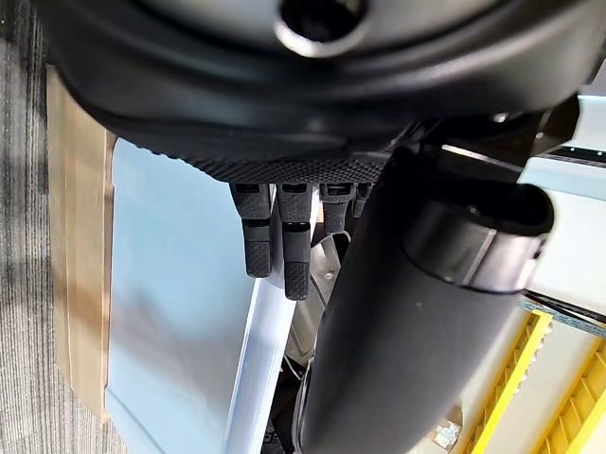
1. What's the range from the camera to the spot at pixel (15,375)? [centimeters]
46.8
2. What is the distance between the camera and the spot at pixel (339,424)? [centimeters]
8.4
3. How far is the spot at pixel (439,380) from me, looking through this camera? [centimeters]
6.8
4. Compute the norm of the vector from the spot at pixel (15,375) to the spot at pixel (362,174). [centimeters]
69.1
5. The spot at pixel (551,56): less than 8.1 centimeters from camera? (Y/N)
Y
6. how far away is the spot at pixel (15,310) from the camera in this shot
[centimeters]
44.4
